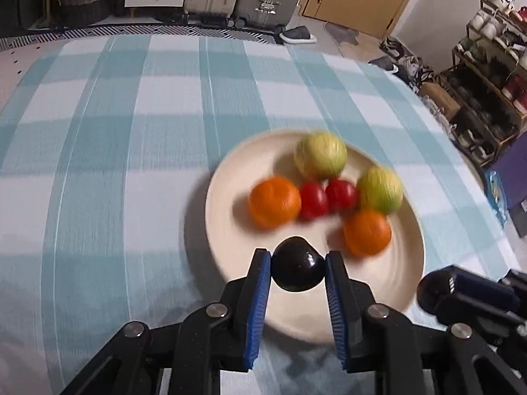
Tell me whether the shoe rack @ (508, 62) has to head closer to the camera or farther from the camera to reach the cream plate @ (233, 192).
closer
Can you tell me if the shoe rack @ (508, 62) is right or left of the cream plate @ (233, 192) in this shot?
right
To get to the dark purple fruit @ (297, 270) in this view, which way must the shoe rack @ (508, 62) slide, left or right?
left
which direction in depth does the dark purple fruit @ (297, 270) travel to get to the cream plate @ (233, 192): farther from the camera or closer to it?
farther
I'm curious, is the dark purple fruit @ (297, 270) wider than 6.5 cm? Write 1 for yes and 0 for no.
0
In the photo, compared with the shoe rack @ (508, 62), is the cream plate @ (233, 192) down or up?
down
